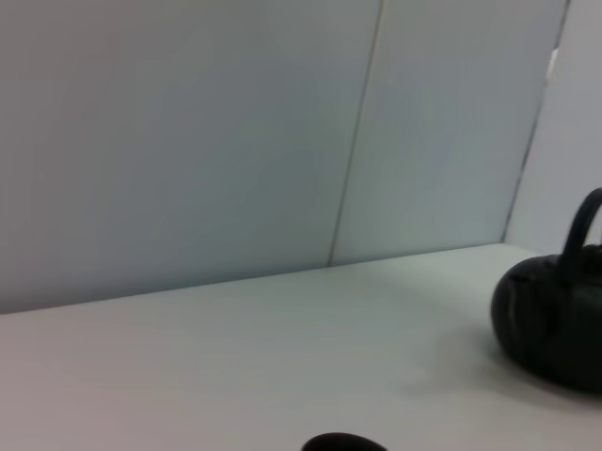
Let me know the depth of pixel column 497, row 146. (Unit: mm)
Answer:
about 812 millimetres
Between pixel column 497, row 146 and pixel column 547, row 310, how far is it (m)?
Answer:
about 0.435 metres
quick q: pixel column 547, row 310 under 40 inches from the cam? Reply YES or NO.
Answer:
YES
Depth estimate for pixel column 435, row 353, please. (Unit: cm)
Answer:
about 46.9 centimetres
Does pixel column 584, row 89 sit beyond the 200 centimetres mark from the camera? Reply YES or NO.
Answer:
NO
